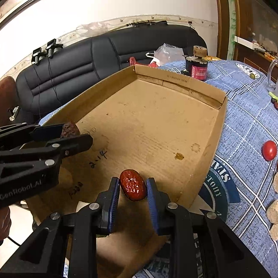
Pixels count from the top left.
Prompt: Out of the surface at (x=88, y=109) and the shiny red date located at (x=133, y=187), which one is the farther away?
Response: The surface at (x=88, y=109)

Prompt: I'm trying to figure out if the surface at (x=67, y=201) or the surface at (x=174, y=116) is closer to the camera. Which?
Response: The surface at (x=67, y=201)

Prompt: What's the range from the camera to the surface at (x=164, y=109)? No need to be exact.
Response: 210 millimeters

Prompt: Find the distance between the surface at (x=93, y=129) and the camera. No need to be exact.
Response: 191 millimeters

Prompt: What's the depth of the surface at (x=26, y=140) in this frame? No need to be exact.
Response: 114 millimeters

Prompt: Compute the depth of the surface at (x=217, y=69) in camera coordinates. No need to be exact.
Response: 316 millimeters

Prompt: Not the pixel distance, the real one: how far is the shiny red date located at (x=133, y=187) from the surface at (x=88, y=109)? No need to be exact.
Response: 168 millimeters

